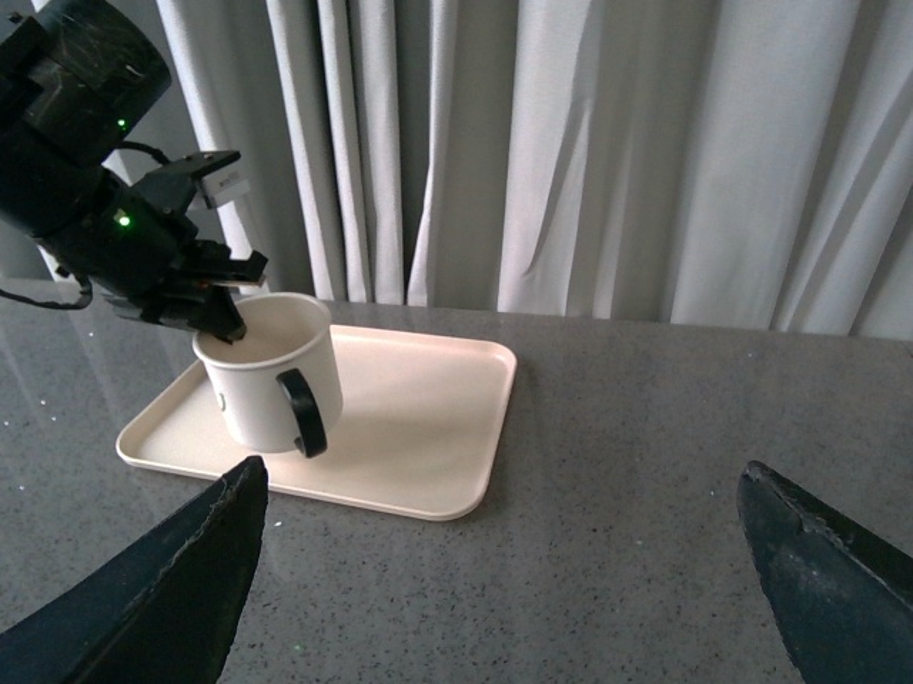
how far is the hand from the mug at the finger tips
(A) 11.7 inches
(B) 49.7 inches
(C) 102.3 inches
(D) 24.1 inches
(A) 11.7 inches
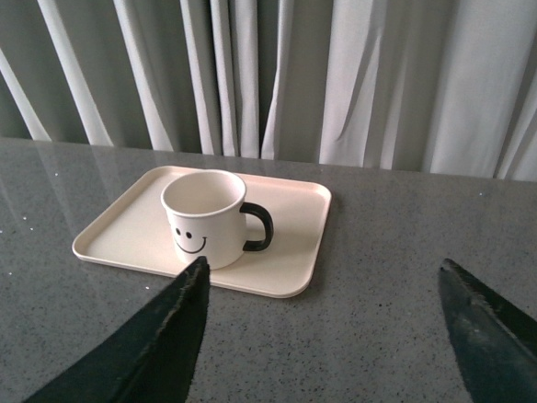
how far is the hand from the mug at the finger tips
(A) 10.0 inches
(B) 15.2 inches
(B) 15.2 inches
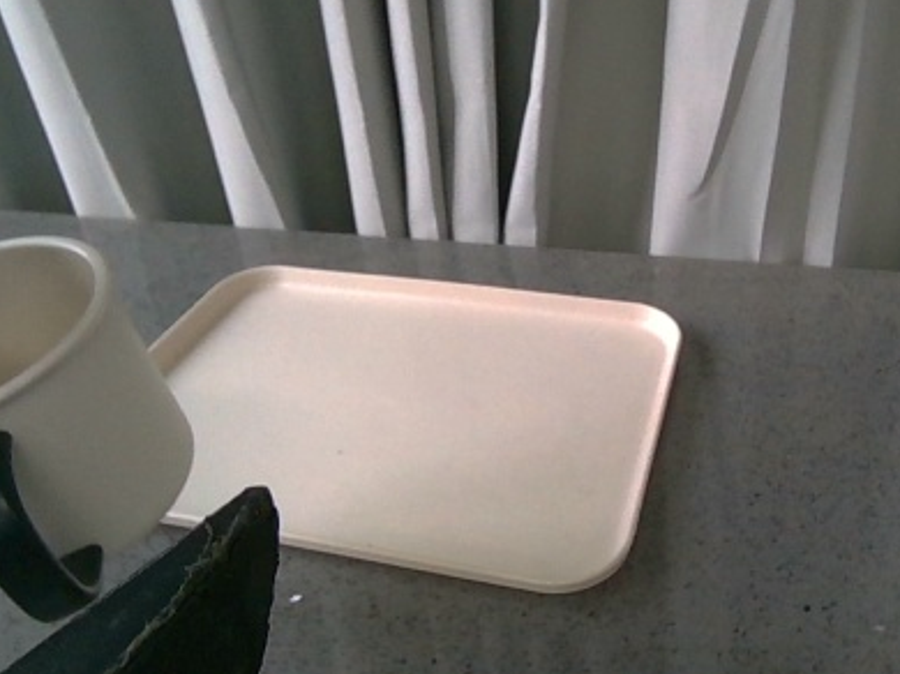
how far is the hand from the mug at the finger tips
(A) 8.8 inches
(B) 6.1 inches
(A) 8.8 inches
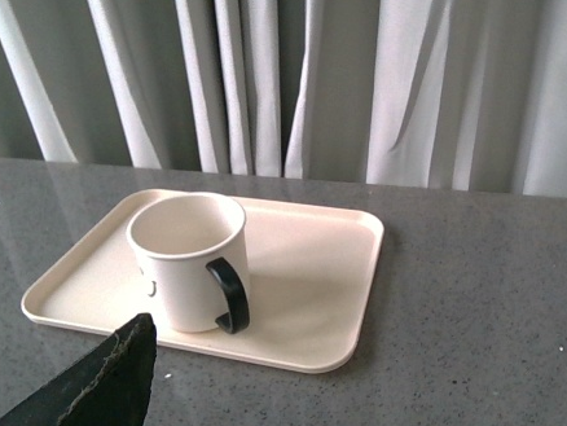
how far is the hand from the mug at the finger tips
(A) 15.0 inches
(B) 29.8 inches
(A) 15.0 inches
